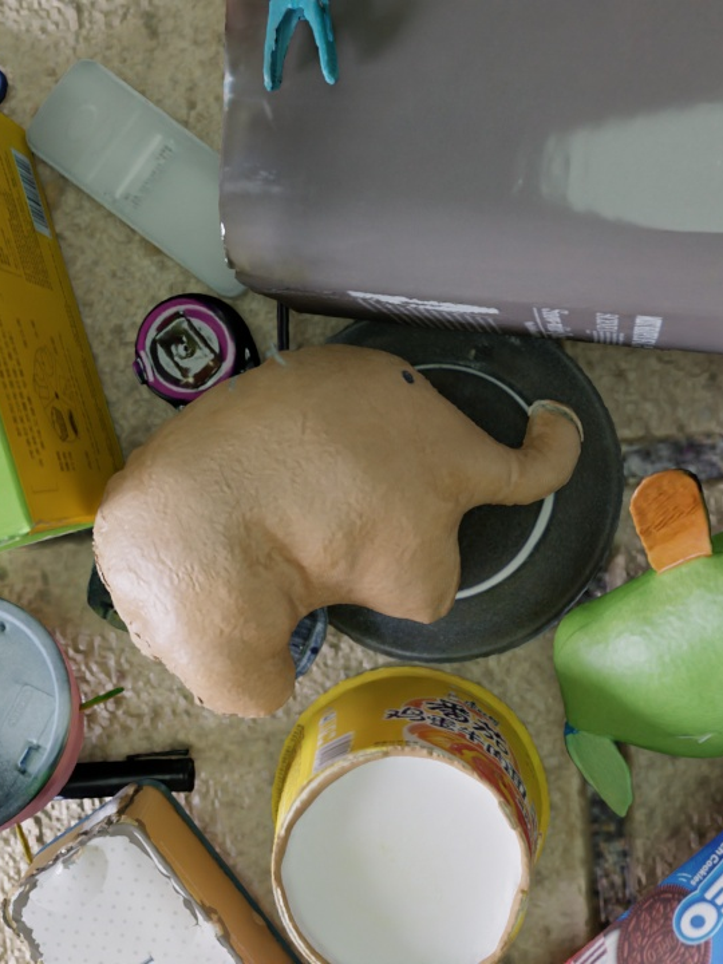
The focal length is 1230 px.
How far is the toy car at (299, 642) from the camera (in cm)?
60.3
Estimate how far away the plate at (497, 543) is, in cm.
59.6
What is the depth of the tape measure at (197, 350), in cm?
59.8
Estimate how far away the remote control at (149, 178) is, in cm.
60.7
